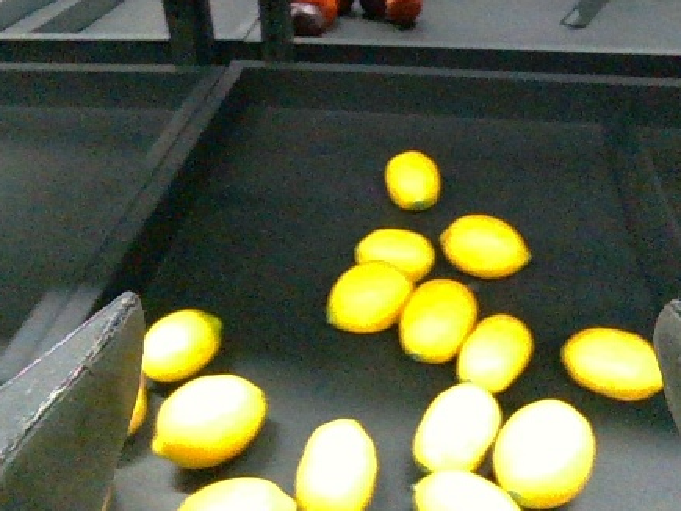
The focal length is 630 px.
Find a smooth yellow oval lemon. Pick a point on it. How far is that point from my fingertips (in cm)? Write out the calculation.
Where the fingertips would meet: at (397, 320), depth ~ 10.0 cm
Smooth yellow oval lemon: at (481, 243), depth ~ 65.1 cm
Ahead = object depth - fingertip depth = 65.1 - 10.0 = 55.1 cm
Right of the fingertips ~ 13.1 cm
Down from the fingertips ~ 4.4 cm
Total distance = sqrt(ahead**2 + right**2 + down**2) = sqrt(55.1**2 + 13.1**2 + 4.4**2) = 56.8 cm
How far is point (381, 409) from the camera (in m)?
0.527
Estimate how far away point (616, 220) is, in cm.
73.7
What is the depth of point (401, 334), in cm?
57.2
